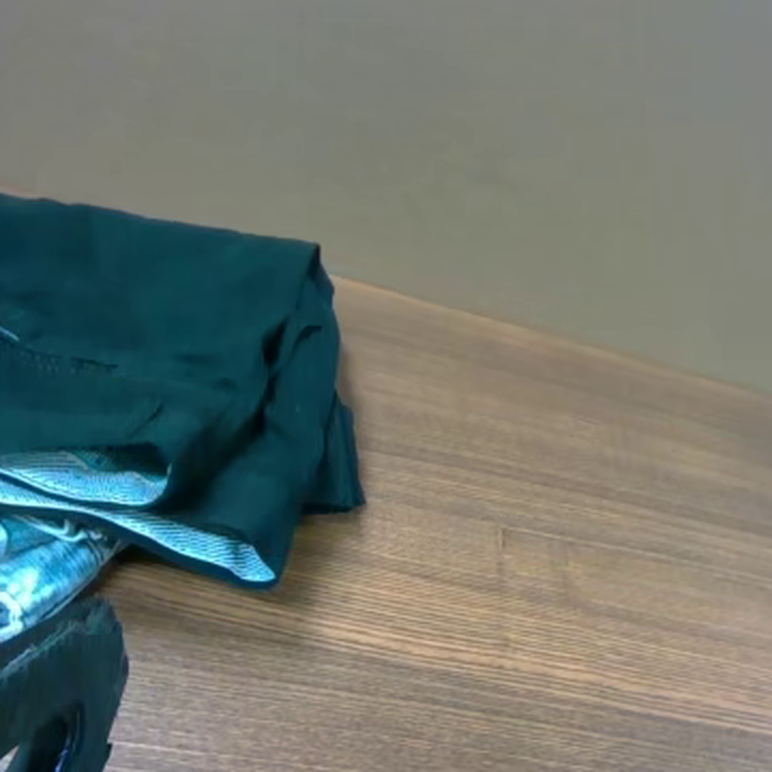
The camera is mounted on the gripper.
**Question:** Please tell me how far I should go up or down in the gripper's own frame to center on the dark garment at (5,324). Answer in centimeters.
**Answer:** The gripper should go 3.7 centimeters down.

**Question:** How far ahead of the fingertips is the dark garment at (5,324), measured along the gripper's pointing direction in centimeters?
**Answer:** 21.5 centimeters or so.

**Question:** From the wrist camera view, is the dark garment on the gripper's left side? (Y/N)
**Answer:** Y

